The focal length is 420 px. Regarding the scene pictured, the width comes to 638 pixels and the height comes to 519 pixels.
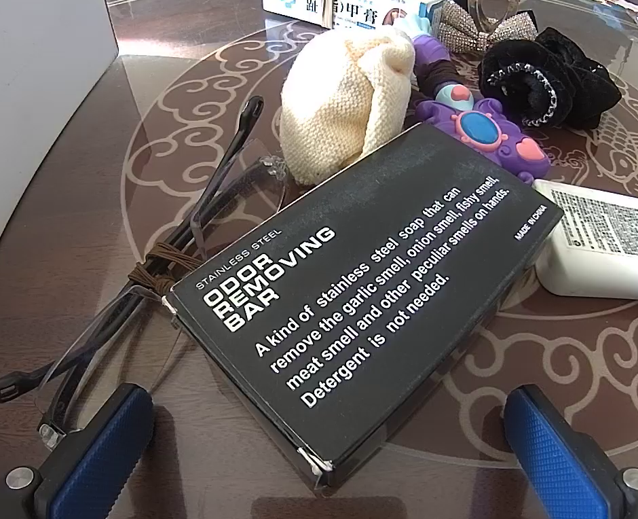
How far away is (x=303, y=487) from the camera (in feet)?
0.33

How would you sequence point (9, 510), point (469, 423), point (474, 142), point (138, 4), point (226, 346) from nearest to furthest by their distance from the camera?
point (9, 510) → point (226, 346) → point (469, 423) → point (474, 142) → point (138, 4)

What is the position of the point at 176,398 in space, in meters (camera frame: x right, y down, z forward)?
(-0.043, 0.041, 0.115)

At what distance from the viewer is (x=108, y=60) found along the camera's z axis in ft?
0.81

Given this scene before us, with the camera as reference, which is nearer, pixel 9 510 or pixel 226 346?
pixel 9 510

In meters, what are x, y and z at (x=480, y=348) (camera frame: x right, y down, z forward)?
(0.051, 0.028, 0.122)

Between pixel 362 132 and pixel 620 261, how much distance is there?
0.338 feet

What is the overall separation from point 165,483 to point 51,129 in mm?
196

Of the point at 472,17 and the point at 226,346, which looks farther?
the point at 472,17

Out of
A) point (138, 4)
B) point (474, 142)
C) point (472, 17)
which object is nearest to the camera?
point (474, 142)

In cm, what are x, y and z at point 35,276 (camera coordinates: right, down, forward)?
(-11.6, 0.6, 14.2)

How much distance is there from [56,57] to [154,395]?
200 millimetres

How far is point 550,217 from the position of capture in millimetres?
109

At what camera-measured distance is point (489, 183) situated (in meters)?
0.12

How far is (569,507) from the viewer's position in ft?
0.21

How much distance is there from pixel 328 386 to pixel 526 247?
65mm

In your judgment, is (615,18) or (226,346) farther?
(615,18)

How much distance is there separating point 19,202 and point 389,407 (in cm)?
19.7

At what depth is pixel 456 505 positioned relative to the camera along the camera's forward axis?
94 mm

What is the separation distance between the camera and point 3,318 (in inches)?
5.13

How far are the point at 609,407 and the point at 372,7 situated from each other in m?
0.25

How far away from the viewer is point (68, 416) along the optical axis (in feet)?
0.36

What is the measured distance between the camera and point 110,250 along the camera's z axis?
0.490 ft
